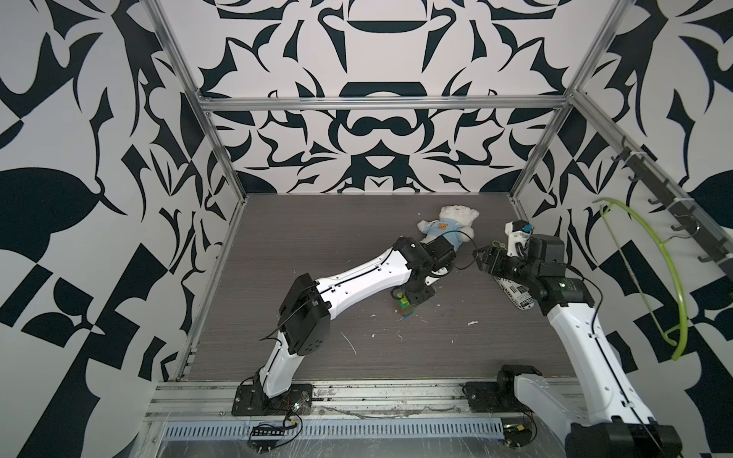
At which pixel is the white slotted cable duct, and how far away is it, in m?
(446, 427), 0.720 m
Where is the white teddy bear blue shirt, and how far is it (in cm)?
(453, 224), 101.4 cm
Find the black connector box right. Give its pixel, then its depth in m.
(515, 433), 0.730 m
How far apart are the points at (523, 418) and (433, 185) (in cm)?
84.6
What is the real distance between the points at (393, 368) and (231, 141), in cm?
94.5
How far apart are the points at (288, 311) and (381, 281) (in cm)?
17.7
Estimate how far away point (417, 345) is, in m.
0.85
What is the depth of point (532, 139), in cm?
107.2
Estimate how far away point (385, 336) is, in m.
0.86
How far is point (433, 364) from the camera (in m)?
0.81
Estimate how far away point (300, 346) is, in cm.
49.2
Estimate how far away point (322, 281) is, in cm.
50.4
